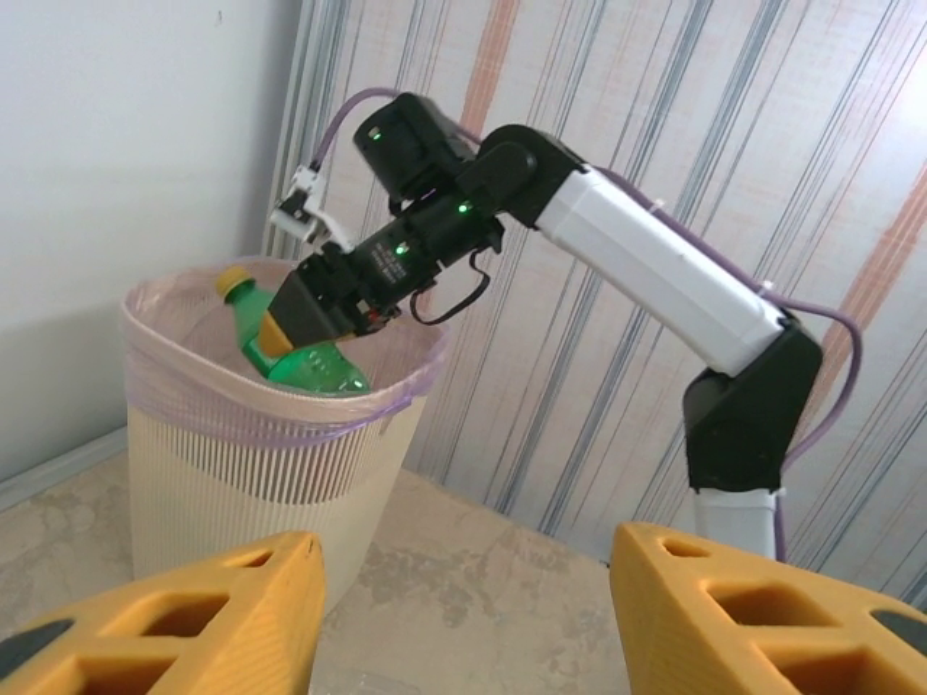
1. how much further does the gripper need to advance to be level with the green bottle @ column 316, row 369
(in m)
0.337 metres
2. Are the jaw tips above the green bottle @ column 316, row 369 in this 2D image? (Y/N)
N
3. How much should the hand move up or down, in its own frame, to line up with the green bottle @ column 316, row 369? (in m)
0.151 metres down
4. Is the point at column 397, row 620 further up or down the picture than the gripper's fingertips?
down
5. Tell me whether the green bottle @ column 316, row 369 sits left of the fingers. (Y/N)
Y
